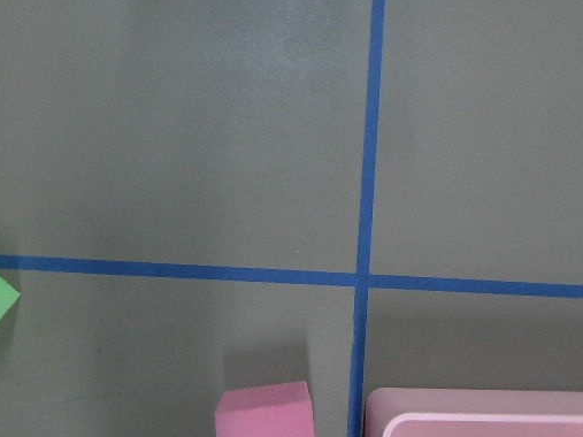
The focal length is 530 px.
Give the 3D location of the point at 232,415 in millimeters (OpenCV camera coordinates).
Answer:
(-36, 121, 325)

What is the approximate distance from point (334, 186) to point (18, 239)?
0.229 m

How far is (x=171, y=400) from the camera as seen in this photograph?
380mm

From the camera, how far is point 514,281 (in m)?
0.394

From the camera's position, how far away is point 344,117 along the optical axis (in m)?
0.398

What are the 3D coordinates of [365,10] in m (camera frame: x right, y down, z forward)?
(0.056, -0.158, 0.404)

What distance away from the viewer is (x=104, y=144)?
0.391 meters

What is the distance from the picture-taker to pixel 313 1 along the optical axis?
0.403 m

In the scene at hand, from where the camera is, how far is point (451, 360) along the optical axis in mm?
388

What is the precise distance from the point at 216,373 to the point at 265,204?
127 mm

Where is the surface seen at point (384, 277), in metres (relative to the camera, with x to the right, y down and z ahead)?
(0.069, 0.044, 0.391)

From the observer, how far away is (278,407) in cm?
32.5

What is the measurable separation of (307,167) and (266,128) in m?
0.042

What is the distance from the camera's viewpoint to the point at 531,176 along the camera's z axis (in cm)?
40.0

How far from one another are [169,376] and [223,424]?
7.6 centimetres

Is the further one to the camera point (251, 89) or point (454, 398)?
point (251, 89)

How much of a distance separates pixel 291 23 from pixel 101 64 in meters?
0.143

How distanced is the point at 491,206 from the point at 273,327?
7.37 inches

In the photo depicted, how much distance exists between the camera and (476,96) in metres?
0.402

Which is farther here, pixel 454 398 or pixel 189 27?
pixel 189 27
